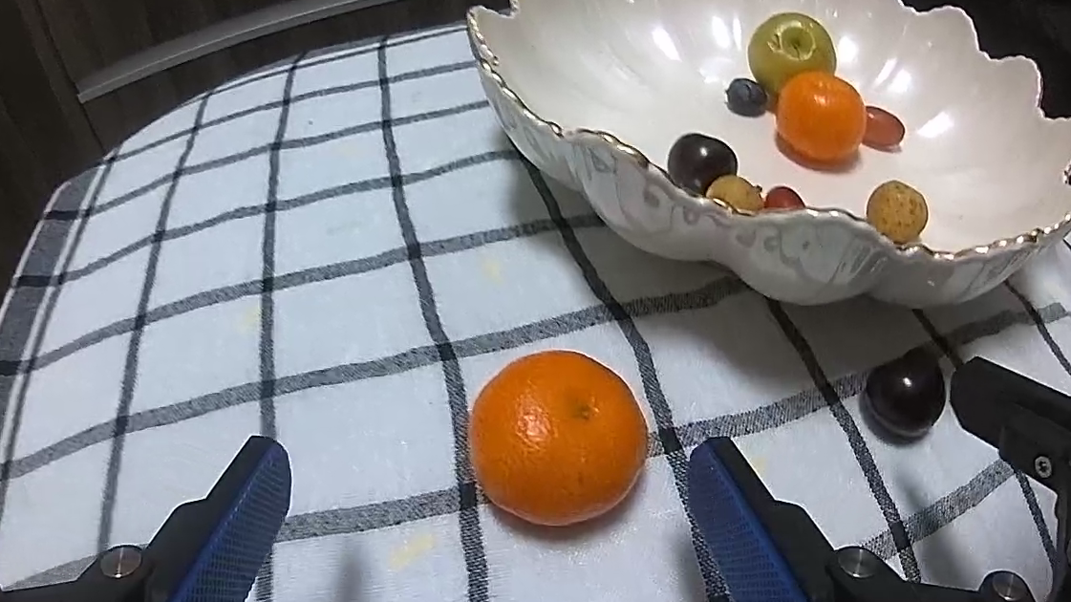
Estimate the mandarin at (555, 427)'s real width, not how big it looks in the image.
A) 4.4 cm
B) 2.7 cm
A
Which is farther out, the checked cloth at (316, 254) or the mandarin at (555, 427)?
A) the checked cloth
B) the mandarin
A
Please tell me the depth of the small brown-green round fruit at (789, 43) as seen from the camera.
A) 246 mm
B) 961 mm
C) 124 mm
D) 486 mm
A
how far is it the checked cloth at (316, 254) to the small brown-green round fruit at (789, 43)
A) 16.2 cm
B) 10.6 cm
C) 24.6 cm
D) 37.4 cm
C
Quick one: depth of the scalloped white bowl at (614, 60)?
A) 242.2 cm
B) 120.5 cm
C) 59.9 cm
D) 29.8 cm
D
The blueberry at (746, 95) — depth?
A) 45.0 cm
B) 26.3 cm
B
